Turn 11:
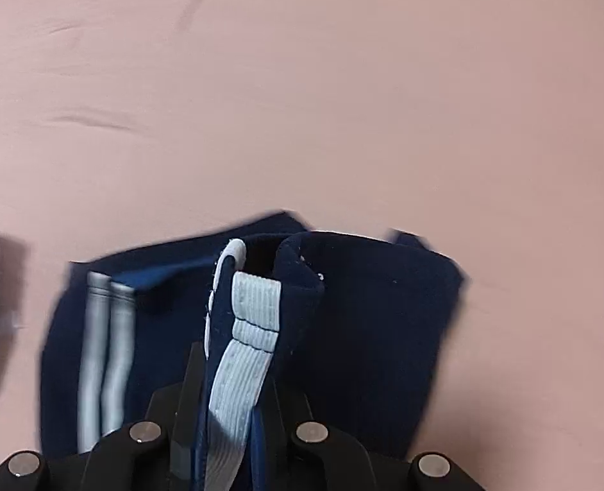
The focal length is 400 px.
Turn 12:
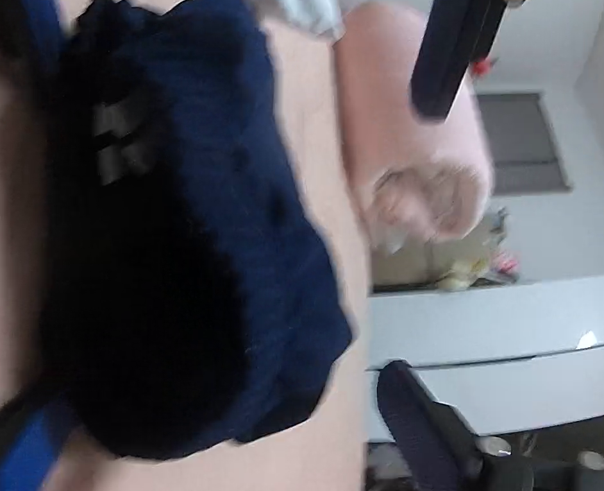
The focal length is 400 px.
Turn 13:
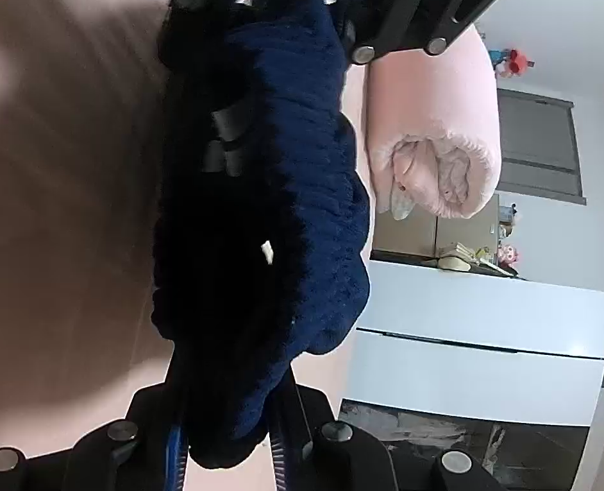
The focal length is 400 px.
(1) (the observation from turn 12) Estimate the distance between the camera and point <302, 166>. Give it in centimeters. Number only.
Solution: 66.6
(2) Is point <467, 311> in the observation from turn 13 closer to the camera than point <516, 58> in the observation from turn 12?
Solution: yes
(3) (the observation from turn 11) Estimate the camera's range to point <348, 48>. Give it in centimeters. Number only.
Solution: 40.0
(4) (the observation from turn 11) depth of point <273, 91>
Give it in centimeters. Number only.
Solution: 39.1
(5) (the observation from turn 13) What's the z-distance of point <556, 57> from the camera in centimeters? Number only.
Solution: 234.8
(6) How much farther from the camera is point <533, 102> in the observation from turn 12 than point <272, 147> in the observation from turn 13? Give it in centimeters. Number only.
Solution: 264.5
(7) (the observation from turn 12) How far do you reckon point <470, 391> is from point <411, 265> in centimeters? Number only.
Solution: 78.4
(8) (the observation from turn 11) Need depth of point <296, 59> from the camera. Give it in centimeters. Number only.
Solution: 40.5
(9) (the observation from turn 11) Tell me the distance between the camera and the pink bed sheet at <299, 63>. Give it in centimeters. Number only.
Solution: 40.2
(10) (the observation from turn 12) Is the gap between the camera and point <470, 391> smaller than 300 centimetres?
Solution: yes
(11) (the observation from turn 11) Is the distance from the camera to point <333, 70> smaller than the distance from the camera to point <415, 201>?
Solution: no
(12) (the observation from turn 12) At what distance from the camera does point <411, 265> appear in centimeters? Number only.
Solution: 225.1
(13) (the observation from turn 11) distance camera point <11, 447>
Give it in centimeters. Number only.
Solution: 28.3
